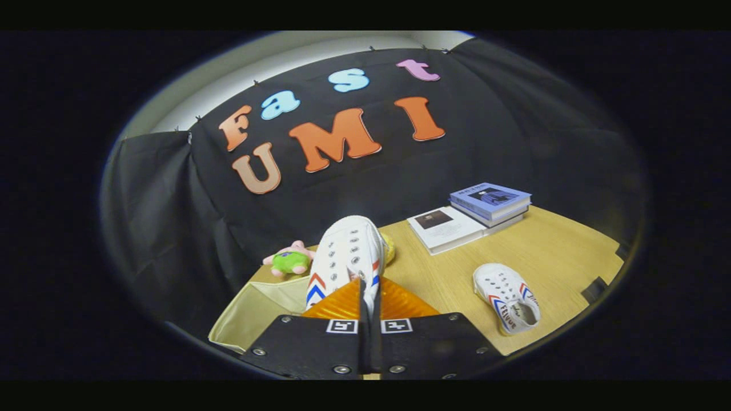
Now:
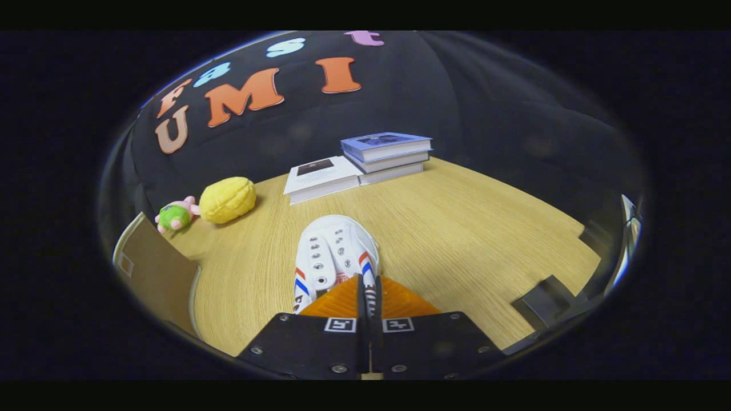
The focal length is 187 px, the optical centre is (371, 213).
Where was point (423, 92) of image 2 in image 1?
[498, 137]
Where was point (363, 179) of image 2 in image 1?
[485, 231]
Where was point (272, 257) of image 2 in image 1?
[442, 300]
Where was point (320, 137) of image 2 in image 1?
[422, 187]
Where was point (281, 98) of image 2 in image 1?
[378, 146]
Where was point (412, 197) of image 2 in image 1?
[527, 245]
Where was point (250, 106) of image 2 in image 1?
[349, 153]
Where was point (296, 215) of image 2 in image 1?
[444, 265]
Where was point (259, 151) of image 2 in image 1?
[365, 200]
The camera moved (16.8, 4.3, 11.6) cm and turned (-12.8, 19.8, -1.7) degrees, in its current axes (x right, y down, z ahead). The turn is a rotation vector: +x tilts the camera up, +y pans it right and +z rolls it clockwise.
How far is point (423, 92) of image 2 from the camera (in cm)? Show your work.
Same point in image 1: (498, 137)
Lens distortion: too large to triangulate
Estimated depth ≈ 70.1 cm
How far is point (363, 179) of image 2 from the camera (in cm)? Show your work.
Same point in image 1: (485, 231)
Lens distortion: too large to triangulate
Estimated depth ≈ 42.0 cm
